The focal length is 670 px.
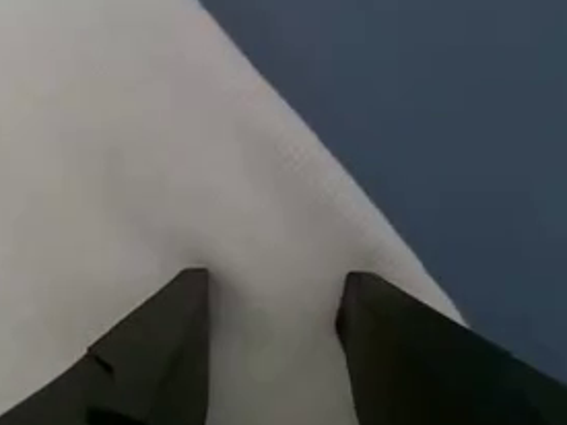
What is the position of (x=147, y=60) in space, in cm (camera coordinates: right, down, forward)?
(-2.3, -2.6, 11.2)

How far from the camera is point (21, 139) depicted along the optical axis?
10.9cm

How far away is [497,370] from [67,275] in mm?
68

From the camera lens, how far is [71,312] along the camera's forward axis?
10.8cm

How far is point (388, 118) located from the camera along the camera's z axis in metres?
0.11

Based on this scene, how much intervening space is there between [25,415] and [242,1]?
7.9 cm

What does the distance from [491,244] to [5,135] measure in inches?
3.25

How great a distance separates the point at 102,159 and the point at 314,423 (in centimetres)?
5.6

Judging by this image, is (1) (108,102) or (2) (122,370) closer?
(2) (122,370)

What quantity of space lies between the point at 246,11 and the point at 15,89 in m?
0.04

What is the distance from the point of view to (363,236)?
0.11m

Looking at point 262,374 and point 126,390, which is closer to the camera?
point 126,390

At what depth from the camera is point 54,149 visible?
4.30 inches

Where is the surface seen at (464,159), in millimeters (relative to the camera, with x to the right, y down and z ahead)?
(29, -9, 113)

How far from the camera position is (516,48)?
0.12 metres

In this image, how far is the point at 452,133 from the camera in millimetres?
113

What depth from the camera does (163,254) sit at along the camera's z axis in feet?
0.36

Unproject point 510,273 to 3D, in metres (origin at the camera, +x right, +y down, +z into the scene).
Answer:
(0.036, 0.010, 0.112)

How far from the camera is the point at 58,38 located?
111mm

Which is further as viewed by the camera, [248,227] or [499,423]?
[248,227]
